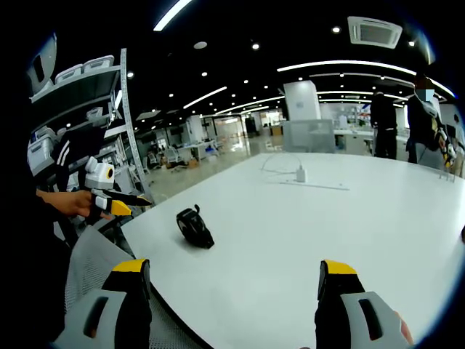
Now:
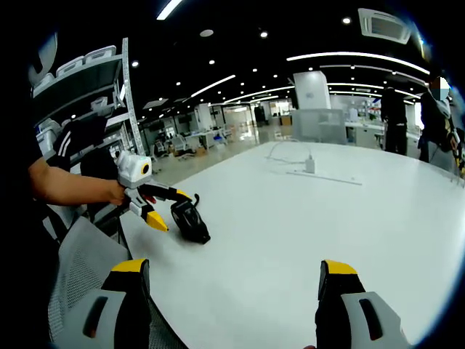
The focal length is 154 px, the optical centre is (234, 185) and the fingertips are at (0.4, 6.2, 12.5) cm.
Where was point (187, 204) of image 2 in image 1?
[192, 213]
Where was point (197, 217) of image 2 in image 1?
[202, 225]
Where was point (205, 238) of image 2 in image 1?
[210, 243]
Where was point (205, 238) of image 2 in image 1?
[209, 243]
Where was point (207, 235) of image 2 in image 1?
[211, 241]
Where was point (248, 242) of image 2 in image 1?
[248, 246]
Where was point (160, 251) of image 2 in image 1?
[167, 256]
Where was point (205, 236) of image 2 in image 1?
[210, 241]
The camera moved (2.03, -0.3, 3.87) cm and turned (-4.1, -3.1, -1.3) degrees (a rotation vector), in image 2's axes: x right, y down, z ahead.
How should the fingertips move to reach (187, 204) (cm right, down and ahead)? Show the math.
Same point in image 1: (192, 213)
Lens distortion: small
Corrected for the turn = (192, 213) rotated by (4.1, 3.1, 1.3) degrees = (201, 201)
Disparity in x = 201 - 187 = 14 px
Pixels from centre = 201 - 234 = -33 px
Depth = (focal length × move right - pixels from centre × move ahead) / disparity = (154 × 2.03 - (-33) × 3.87) / 14 = (312.62 - (-127.71)) / 14 = 440.33 / 14 = 31.5 cm
Right of the camera ≈ -10.0 cm
Down from the camera ≈ 4.0 cm
From the fingertips = (right, down, depth) - fingertips = (-10.0, 4.0, 31.5) - (0.4, 6.2, 12.5) = (-10.4, -2.2, 19.0) cm
Between the fingers? no
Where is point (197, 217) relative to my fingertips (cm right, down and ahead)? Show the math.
Same point in image 1: (202, 225)
Lens distortion: small
Corrected for the turn = (202, 225) rotated by (4.1, 3.1, 1.3) degrees = (210, 212)
Disparity in x = 210 - 197 = 13 px
Pixels from centre = 210 - 234 = -24 px
Depth = (focal length × move right - pixels from centre × move ahead) / disparity = (154 × 2.03 - (-24) × 3.87) / 13 = (312.62 - (-92.88)) / 13 = 405.5 / 13 = 31.2 cm
Right of the camera ≈ -7.8 cm
Down from the camera ≈ 6.7 cm
From the fingertips = (right, down, depth) - fingertips = (-7.8, 6.7, 31.2) - (0.4, 6.2, 12.5) = (-8.2, 0.5, 18.7) cm
Between the fingers? no
